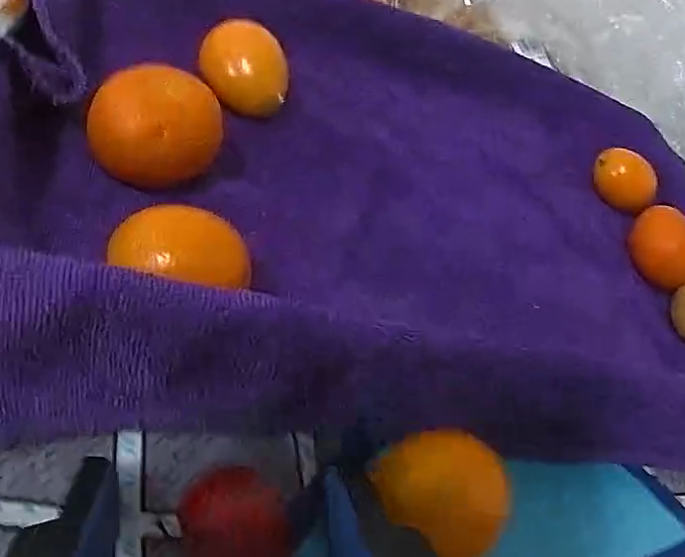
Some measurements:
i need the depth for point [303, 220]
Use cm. 18.8 cm
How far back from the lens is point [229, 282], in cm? 13.1 cm
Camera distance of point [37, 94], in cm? 15.4 cm
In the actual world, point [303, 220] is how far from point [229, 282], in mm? 62 mm
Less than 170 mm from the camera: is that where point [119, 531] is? Yes
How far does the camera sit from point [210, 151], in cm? 17.3 cm
